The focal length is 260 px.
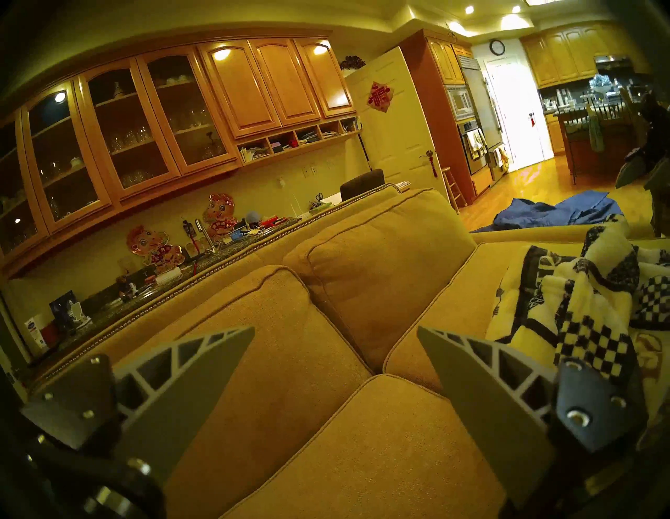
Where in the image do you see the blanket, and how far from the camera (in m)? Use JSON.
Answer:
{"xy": [580, 308], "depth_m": 0.190}

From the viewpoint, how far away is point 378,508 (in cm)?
24.4

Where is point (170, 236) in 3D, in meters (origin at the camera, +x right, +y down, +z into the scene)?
(-1.192, -0.175, 1.746)

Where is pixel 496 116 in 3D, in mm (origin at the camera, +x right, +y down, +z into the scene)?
(2821, -2495, 3941)

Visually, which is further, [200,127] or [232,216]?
[232,216]

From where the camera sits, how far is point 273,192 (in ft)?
7.266

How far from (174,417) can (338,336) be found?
0.497 meters

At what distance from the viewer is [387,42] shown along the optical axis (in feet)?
9.229

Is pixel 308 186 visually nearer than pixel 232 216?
No

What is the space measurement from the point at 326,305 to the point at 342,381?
17.4cm

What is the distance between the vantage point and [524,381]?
0.196 feet

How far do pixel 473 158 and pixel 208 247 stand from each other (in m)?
3.412

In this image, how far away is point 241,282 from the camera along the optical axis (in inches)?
20.92

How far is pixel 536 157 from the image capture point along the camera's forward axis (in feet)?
13.323

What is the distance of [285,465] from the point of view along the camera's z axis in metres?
0.356

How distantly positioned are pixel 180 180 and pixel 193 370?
72.18 inches

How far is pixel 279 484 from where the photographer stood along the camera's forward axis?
12.74 inches

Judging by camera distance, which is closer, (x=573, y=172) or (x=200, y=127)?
(x=200, y=127)
